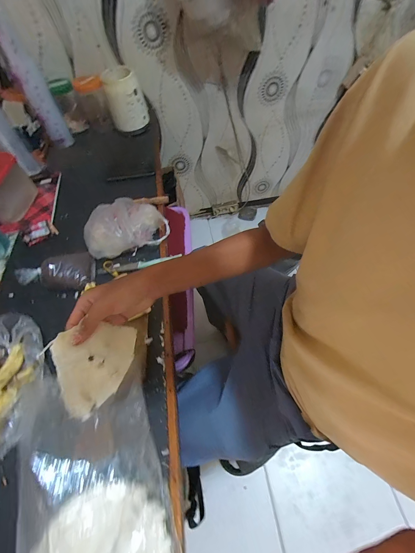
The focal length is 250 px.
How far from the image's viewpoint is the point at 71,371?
1.022ft

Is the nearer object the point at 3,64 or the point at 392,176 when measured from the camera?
the point at 392,176

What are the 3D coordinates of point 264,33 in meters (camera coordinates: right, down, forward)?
(0.191, -0.821, 0.830)

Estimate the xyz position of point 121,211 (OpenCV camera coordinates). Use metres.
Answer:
(-0.220, -0.165, 0.630)

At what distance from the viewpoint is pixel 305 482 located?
81.2 centimetres

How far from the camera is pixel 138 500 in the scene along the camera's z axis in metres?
0.353

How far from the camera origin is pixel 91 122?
0.889 m

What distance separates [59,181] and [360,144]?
2.784 ft

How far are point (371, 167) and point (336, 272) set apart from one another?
10.4cm

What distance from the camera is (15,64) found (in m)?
0.707

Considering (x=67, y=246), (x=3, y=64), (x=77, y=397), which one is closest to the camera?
(x=77, y=397)

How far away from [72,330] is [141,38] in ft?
3.261

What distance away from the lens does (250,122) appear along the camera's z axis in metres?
1.100

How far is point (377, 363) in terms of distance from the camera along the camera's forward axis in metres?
0.213

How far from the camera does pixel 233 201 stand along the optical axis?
1443 millimetres

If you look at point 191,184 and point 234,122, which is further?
point 191,184

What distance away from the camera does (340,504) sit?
776mm

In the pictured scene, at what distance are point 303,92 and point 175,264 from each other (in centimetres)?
108.5

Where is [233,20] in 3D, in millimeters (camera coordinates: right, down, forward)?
(80, -790, 757)

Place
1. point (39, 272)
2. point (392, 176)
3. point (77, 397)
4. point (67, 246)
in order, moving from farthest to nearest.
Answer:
point (67, 246)
point (39, 272)
point (77, 397)
point (392, 176)

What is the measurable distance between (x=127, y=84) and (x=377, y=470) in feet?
3.473

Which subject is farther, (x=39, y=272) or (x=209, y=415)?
(x=39, y=272)

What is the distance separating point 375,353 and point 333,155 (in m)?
0.191
